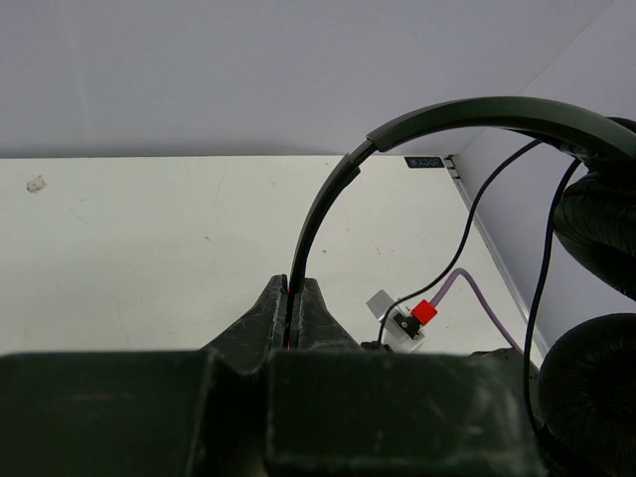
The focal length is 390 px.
Prompt: How much extra distance from the camera does the spot at x=19, y=38 have compared with the spot at x=368, y=451?
A) 632 millimeters B) 430 millimeters C) 930 millimeters
Response: B

Prompt: Is the spot at x=138, y=342 less than 700 millimeters out from the lens?
A) Yes B) No
Response: A

Prompt: Quick one: how much further out is the spot at x=528, y=294 than the spot at x=394, y=294?
A) 133 millimeters B) 95 millimeters
Response: A

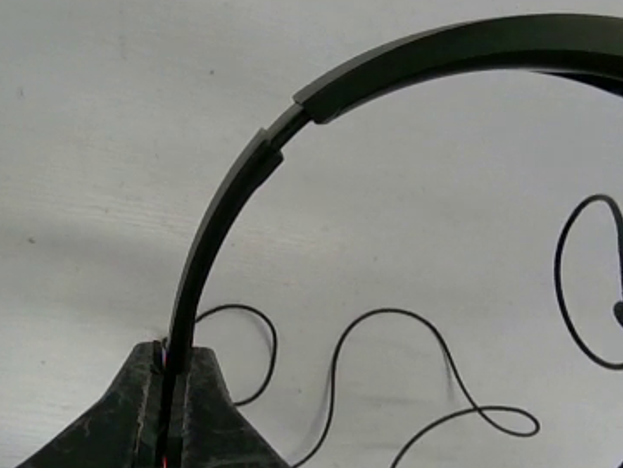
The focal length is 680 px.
Prompt: How much extra distance from the camera does the spot at x=527, y=137 have compared with the spot at x=499, y=31?
A) 1663 millimeters B) 198 millimeters C) 818 millimeters D) 403 millimeters
Response: D

Prompt: Is the spot at x=256, y=182 less than 50 millimeters out from the lens?
A) No B) Yes
Response: A

Prompt: Quick one: how much further out is the spot at x=290, y=57 than the spot at x=266, y=156?
A) 901 millimeters B) 531 millimeters C) 312 millimeters D) 184 millimeters
Response: C

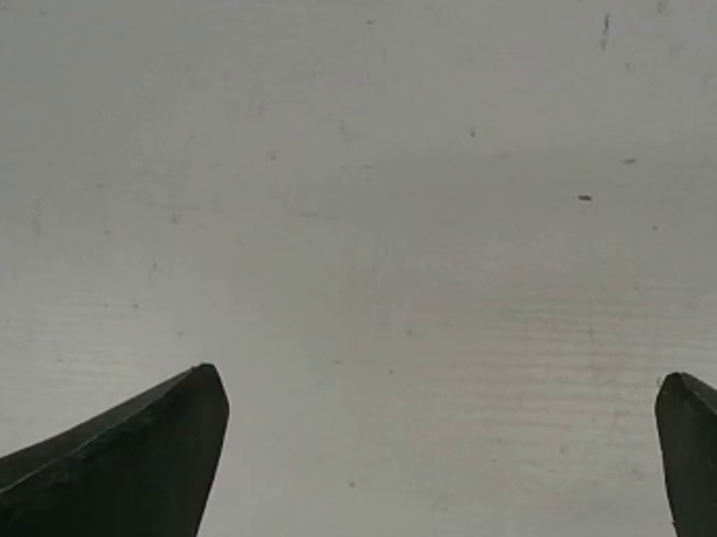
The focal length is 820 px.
Prompt: How much extra distance from the camera does the spot at x=288, y=123 have compared with the spot at x=668, y=394?
A) 131 millimeters B) 202 millimeters C) 85 millimeters
Response: B

Prompt: Is the spot at x=23, y=207 less than 840 millimeters out from the lens?
A) Yes B) No
Response: A

